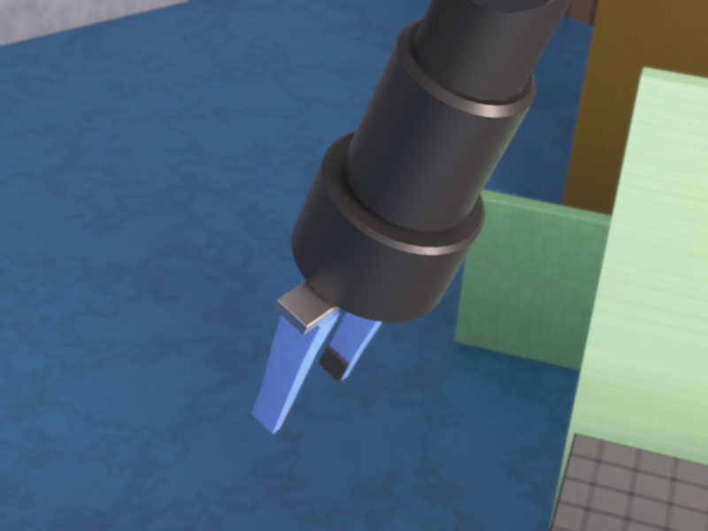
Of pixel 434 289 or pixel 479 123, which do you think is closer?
pixel 479 123

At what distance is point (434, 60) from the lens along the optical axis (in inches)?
18.23

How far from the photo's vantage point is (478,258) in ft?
7.086

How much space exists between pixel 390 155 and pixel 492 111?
45 mm

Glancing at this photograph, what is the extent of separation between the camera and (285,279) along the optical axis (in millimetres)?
2400

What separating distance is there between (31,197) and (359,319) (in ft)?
6.855

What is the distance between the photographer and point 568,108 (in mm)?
3175

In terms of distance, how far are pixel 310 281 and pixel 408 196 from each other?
0.219 ft

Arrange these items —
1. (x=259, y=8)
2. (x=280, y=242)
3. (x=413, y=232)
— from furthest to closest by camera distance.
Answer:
(x=259, y=8) → (x=280, y=242) → (x=413, y=232)

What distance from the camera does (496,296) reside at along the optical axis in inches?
86.05

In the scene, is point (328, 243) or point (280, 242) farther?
point (280, 242)

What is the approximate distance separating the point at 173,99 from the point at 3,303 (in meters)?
0.935

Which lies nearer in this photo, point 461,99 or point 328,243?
point 461,99

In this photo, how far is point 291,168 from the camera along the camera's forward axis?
9.151ft

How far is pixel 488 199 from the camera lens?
6.893 ft

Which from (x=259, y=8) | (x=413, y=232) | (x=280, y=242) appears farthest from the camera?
(x=259, y=8)

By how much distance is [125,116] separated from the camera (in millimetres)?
2954

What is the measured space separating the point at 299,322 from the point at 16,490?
4.735 feet

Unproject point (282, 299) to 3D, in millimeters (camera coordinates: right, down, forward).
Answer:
(-30, 14, 530)

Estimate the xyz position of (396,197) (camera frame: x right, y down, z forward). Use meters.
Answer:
(0.017, -0.027, 0.497)

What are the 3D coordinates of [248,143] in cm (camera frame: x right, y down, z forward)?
(-24.0, -27.6, 287.8)

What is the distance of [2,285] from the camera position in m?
2.313

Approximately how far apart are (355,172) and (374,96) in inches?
1.29
